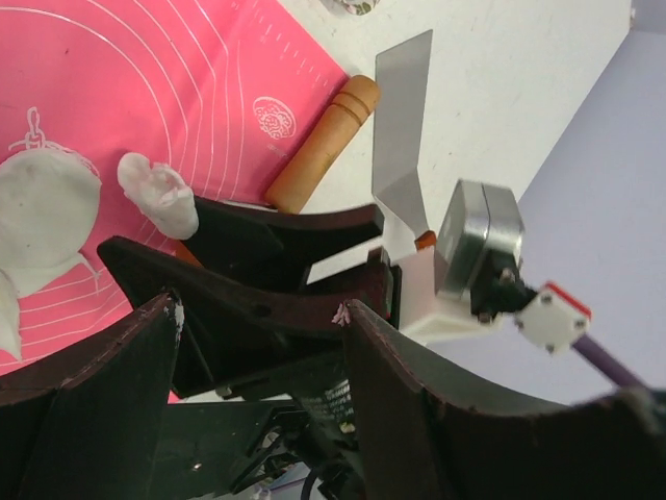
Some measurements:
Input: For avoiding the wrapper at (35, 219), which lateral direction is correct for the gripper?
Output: right
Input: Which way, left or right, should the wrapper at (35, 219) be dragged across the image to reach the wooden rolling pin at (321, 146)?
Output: right
